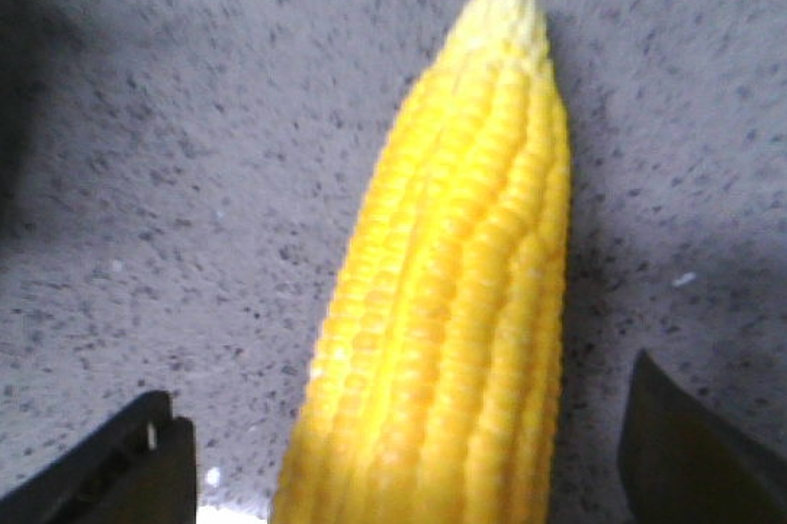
In the end effector's frame, what displacement reaches the corn at pixel 452,318? Reply in plain English. Answer can't see it if you can't see it.
To get to the corn at pixel 452,318: 0.8 centimetres right, 1.2 centimetres up and 2.0 centimetres forward.
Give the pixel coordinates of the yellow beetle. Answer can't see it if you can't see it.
can't see it
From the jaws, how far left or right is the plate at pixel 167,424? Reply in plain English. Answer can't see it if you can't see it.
can't see it
